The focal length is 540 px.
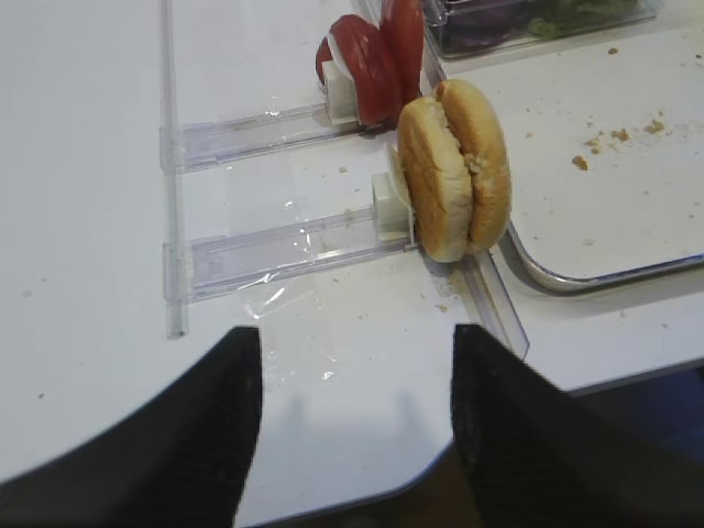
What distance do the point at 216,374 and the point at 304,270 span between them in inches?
9.02

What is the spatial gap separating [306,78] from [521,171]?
0.584ft

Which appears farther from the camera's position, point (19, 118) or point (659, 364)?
point (19, 118)

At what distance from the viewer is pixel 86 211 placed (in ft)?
1.17

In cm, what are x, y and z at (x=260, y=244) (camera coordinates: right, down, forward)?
(-5.8, 0.4, 33.3)

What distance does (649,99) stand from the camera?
376mm

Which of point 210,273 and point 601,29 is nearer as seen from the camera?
point 210,273

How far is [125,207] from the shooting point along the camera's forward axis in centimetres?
35.7

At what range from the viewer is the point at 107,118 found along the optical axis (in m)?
0.40

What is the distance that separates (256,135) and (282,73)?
6.7 cm

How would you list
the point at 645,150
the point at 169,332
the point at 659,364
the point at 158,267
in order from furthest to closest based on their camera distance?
the point at 645,150 > the point at 158,267 > the point at 169,332 > the point at 659,364

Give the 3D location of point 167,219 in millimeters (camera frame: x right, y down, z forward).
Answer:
(-120, -13, 349)

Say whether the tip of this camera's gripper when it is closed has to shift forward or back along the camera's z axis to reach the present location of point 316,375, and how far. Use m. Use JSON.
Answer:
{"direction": "forward", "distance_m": 0.165}

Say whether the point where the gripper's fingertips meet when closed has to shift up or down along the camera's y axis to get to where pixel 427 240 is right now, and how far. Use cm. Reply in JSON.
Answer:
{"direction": "up", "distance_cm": 2.7}

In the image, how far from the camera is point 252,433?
0.364 feet

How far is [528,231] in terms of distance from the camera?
323mm

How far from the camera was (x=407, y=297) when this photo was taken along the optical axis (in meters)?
0.31

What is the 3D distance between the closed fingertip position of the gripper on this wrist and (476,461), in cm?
3.3

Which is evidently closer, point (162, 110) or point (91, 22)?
point (162, 110)

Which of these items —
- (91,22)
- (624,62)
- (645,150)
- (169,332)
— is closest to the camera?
(169,332)

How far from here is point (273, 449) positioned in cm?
26.7

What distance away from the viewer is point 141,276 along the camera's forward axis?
1.069 ft

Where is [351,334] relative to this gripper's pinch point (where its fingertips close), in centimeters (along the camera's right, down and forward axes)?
(-0.2, 2.5, 17.6)

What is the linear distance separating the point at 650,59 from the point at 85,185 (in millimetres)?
412

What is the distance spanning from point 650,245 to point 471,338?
0.833ft

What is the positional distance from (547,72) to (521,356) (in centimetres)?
22.3

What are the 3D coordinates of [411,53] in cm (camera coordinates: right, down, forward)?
(3.6, -11.4, 33.3)
